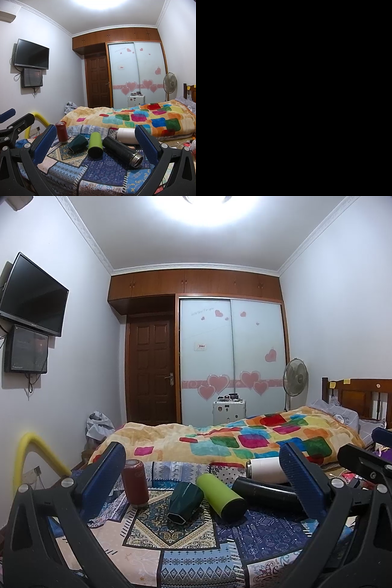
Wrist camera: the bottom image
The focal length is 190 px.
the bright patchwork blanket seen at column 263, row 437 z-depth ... 99.3 cm
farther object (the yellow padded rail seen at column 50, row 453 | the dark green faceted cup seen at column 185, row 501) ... The yellow padded rail
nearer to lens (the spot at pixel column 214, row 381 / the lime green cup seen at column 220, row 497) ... The lime green cup seen at column 220, row 497
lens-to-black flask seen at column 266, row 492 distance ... 35.2 cm
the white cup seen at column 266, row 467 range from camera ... 45.2 cm
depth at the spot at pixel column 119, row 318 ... 274.9 cm
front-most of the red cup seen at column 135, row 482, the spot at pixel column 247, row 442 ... The red cup seen at column 135, row 482
